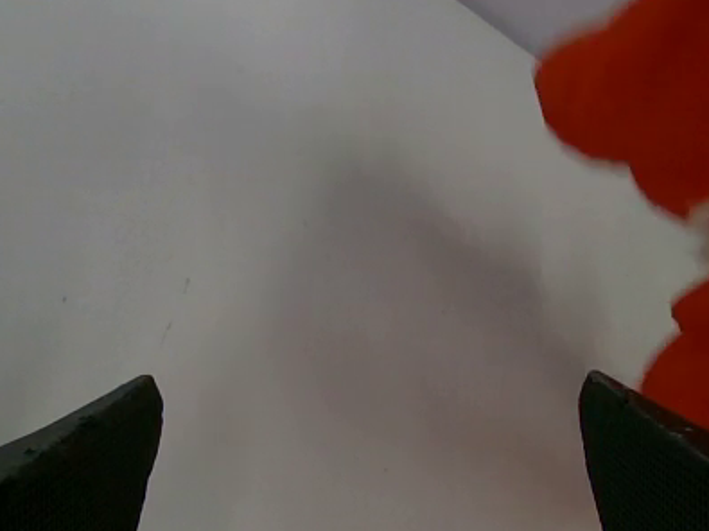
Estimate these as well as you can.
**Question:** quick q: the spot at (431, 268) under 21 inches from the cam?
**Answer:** yes

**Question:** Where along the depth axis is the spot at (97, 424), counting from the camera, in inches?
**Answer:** Depth: 4.6 inches.

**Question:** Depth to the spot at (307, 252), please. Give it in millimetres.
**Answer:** 377 millimetres from the camera.

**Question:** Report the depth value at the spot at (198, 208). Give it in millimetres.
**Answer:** About 349 millimetres from the camera.

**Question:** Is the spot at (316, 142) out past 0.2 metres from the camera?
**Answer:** yes

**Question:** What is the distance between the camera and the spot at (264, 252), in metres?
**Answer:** I'd estimate 0.361 metres.

